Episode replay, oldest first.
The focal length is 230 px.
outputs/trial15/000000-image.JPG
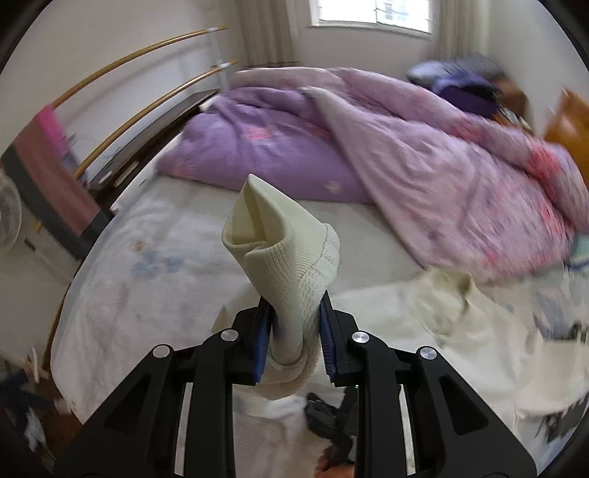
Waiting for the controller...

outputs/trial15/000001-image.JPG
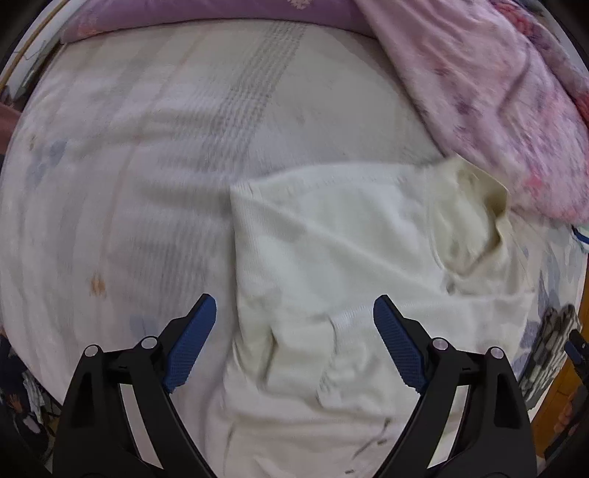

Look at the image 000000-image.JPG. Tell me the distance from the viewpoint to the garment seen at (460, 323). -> 35.0 centimeters
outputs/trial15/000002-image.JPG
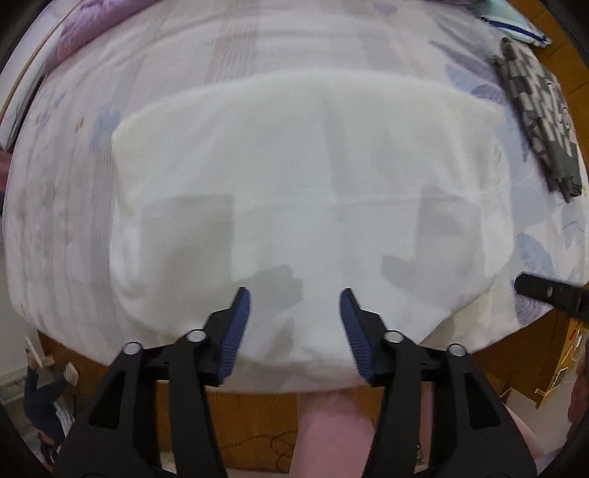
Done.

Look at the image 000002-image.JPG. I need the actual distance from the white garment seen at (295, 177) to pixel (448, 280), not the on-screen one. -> 18.3 centimeters
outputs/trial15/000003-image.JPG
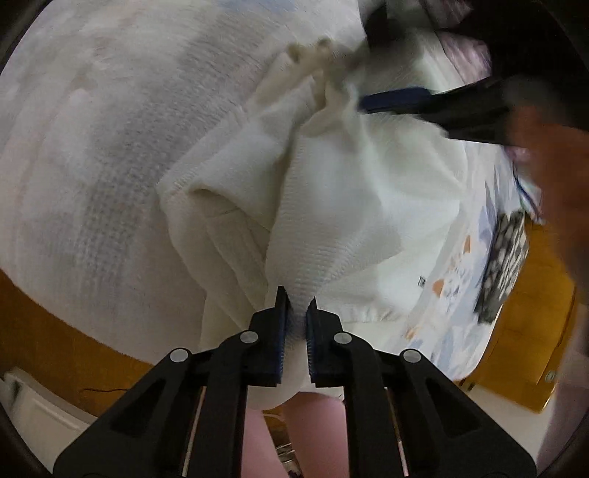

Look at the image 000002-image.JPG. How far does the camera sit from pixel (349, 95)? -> 18.9 centimeters
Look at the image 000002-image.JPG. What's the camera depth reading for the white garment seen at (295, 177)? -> 19.1 centimeters
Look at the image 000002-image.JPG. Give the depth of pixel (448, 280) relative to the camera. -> 18.8 centimeters
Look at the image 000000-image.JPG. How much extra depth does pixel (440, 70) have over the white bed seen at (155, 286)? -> 81.0 centimeters
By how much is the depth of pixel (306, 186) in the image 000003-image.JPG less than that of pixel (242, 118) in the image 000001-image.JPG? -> 6.9 centimeters
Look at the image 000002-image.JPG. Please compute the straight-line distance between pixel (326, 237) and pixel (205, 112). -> 16.9 centimeters
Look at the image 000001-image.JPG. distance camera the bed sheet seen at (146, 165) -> 20.9 centimeters
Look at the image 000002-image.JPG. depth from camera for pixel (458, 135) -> 20.6 centimeters
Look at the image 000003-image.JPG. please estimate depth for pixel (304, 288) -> 12.1 centimeters
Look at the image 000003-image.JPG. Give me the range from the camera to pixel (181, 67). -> 15.3 centimeters
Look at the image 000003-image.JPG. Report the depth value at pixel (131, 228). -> 17.0 centimeters
